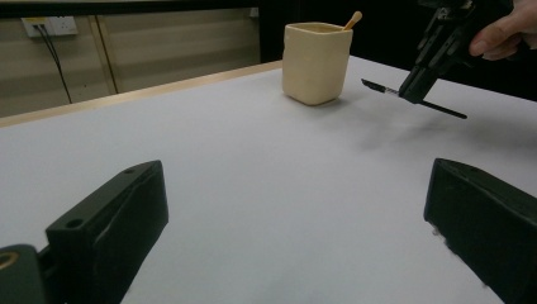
Question: is the cup thinner than 5.7cm across
Return a boolean.
Answer: False

